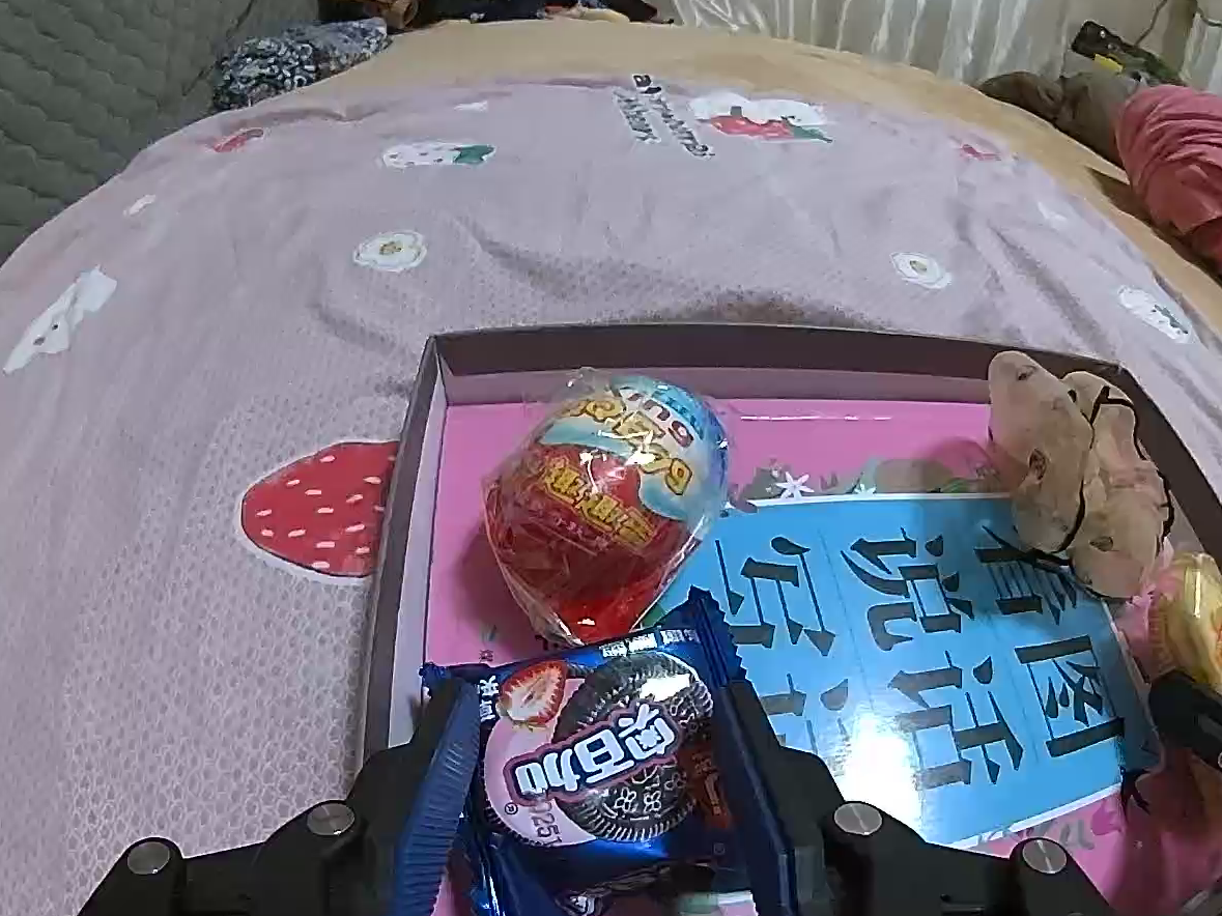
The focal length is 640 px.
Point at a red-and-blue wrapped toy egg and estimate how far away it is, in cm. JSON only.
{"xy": [607, 516], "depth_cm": 14.3}
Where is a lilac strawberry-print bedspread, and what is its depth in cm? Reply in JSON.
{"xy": [198, 444], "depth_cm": 20.5}
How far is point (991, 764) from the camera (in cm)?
14.4
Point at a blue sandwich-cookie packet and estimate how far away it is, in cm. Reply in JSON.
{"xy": [602, 734], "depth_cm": 12.2}
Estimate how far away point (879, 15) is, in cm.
164.7
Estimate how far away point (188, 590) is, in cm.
16.8
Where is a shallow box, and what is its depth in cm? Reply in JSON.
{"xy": [716, 337], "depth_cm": 21.2}
